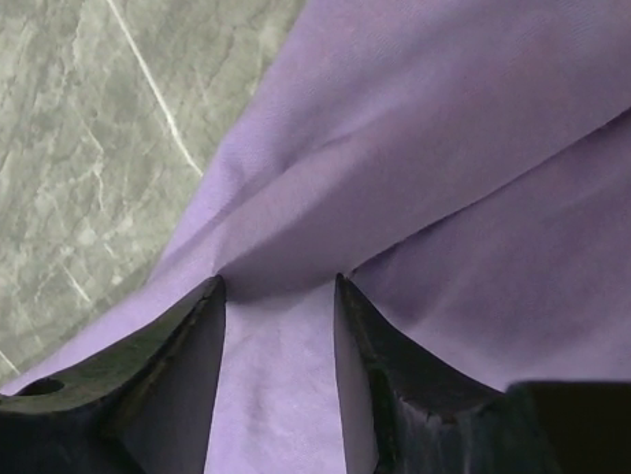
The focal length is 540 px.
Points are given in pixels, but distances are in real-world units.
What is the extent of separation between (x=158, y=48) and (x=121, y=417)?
12.2cm

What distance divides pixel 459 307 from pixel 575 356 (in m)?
0.030

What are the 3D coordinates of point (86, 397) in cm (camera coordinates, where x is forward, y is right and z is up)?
(7.1, -3.1, -2.2)

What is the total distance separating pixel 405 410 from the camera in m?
0.066

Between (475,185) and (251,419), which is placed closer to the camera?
(475,185)

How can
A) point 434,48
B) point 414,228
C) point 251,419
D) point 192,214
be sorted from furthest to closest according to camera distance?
point 251,419 → point 192,214 → point 414,228 → point 434,48

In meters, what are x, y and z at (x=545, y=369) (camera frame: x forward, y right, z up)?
(0.140, 0.059, -0.034)

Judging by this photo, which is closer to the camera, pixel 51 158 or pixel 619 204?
pixel 619 204

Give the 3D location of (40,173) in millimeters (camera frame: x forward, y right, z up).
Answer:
(191, -100, 23)

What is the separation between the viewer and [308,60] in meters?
0.128

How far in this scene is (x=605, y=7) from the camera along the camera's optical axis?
0.100m

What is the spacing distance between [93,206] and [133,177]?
2.2cm

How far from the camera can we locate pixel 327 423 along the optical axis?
0.562 ft

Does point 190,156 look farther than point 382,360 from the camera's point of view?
Yes

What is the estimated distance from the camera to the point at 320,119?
0.435 feet

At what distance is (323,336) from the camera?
16.3 cm

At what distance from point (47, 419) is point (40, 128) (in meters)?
0.164

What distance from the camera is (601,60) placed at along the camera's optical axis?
105 millimetres

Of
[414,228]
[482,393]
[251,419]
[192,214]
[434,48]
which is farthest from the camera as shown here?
[251,419]

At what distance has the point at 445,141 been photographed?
0.122 m

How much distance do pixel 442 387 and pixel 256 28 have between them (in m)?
0.108

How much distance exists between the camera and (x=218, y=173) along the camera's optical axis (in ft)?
0.496

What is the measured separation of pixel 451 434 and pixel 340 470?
0.471 ft
